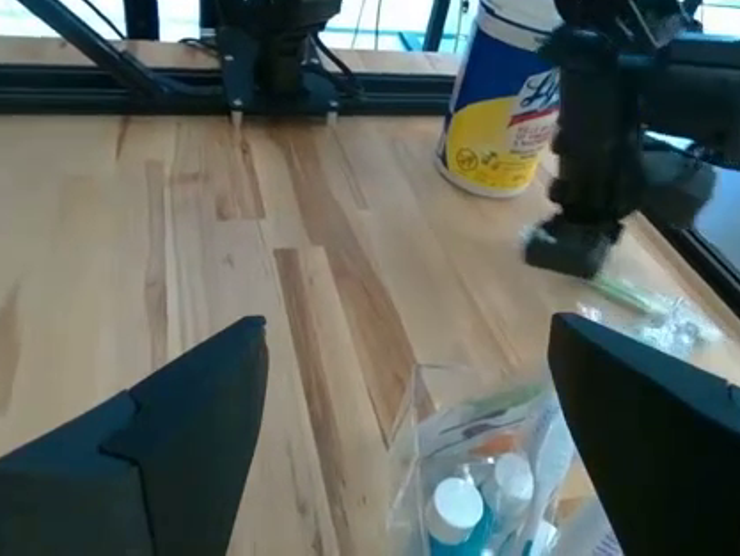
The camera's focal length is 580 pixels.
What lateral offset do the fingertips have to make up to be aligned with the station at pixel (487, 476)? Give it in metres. 0.048 right
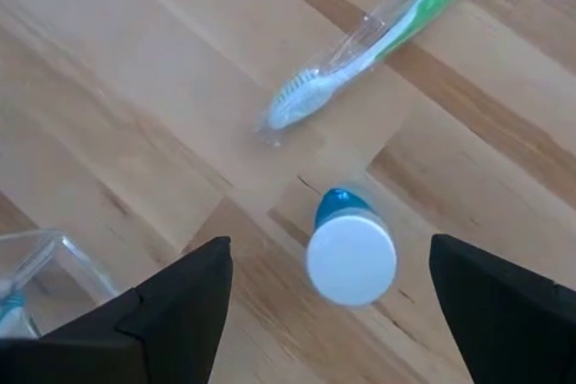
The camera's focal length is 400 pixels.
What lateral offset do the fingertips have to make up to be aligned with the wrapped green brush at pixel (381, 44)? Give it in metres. 0.024 right
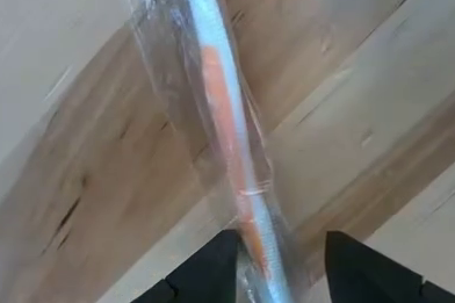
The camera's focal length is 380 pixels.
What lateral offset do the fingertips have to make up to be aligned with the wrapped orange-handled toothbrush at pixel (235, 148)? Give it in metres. 0.013 left
